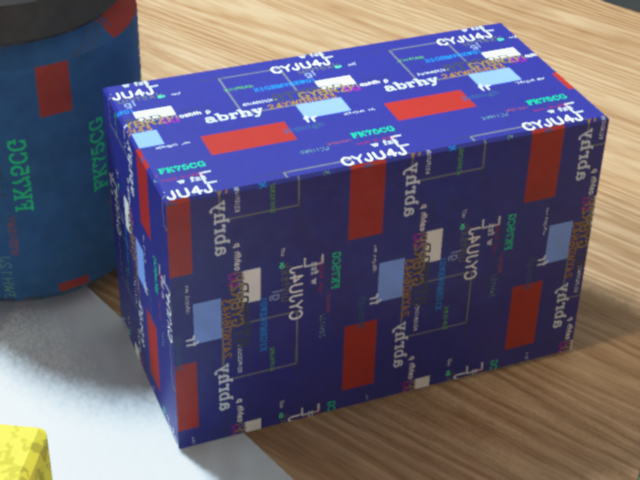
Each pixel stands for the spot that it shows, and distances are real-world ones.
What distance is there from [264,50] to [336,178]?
0.239 meters

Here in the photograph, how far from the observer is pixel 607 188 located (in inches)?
18.96

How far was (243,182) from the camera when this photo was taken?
0.328 meters

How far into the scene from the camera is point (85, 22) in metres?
0.378

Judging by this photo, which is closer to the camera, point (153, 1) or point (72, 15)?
point (72, 15)

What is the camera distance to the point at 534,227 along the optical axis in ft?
1.216

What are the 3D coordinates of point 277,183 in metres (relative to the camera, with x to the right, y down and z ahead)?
(-0.010, -0.014, 0.329)

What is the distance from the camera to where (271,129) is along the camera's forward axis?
34.9 centimetres

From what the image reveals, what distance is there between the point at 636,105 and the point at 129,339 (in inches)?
9.35

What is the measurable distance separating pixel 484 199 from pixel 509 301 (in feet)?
0.129

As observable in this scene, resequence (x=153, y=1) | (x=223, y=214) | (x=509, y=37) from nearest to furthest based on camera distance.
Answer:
(x=223, y=214), (x=509, y=37), (x=153, y=1)

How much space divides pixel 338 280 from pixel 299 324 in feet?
0.053

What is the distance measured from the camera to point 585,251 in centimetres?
38.4

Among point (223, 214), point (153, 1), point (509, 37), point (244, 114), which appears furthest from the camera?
point (153, 1)

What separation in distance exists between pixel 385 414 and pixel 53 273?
0.365 ft

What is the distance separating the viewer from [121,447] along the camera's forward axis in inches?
14.47

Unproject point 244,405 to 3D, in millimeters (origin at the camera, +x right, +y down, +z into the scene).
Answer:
(-21, 45, 366)

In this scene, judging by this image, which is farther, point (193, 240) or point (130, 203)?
point (130, 203)

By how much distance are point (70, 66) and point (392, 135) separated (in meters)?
0.095

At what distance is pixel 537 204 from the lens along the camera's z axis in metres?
0.366

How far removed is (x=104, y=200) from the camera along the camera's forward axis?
0.408m

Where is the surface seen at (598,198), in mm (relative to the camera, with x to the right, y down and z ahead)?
(99, -15, 476)
